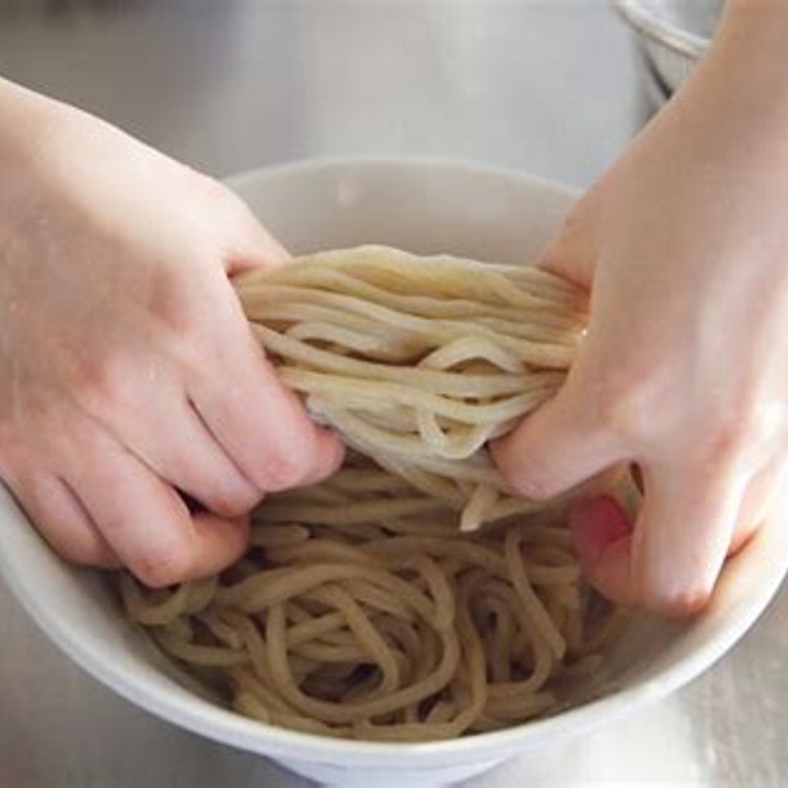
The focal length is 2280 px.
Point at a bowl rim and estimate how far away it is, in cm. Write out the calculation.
Position in the image: (352, 746)
Edges: (8, 582), (749, 619)
Apparent size = √((749 − 8)² + (619 − 582)²) = 742 px
True size ≈ 18.5 cm
Depth = focal length × true size / apparent size = 2280 × 18.5 / 742 = 56.8 cm
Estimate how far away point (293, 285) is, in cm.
63.4
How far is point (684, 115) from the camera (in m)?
0.56
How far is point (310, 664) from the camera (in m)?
0.67
